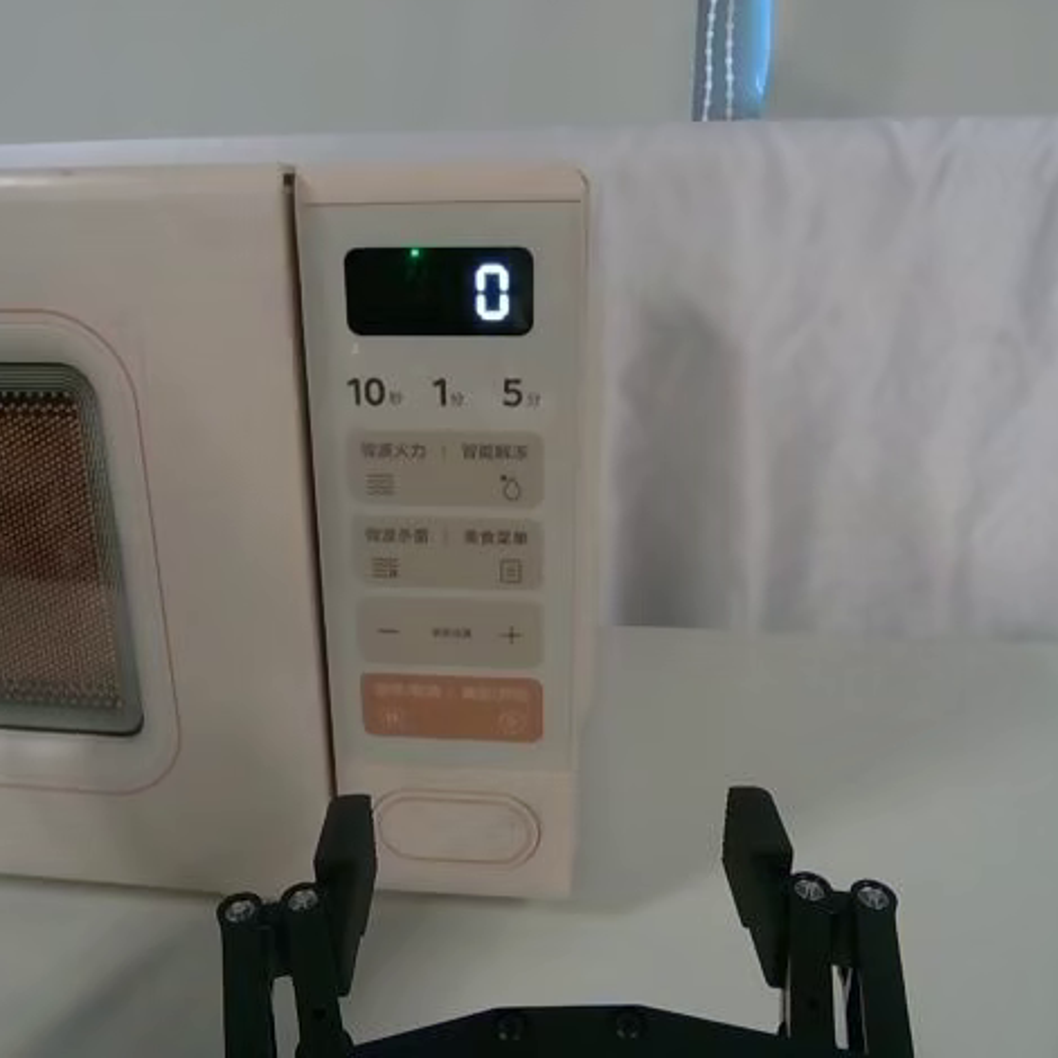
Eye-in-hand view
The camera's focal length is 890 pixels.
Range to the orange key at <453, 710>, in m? 0.288 m.
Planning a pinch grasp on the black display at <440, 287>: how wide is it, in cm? 2.4 cm.
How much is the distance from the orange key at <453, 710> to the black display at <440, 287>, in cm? 13.3 cm.
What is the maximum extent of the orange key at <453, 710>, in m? 0.059 m.
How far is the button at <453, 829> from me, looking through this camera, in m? 0.303 m.
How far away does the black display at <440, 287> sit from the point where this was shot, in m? 0.246 m.
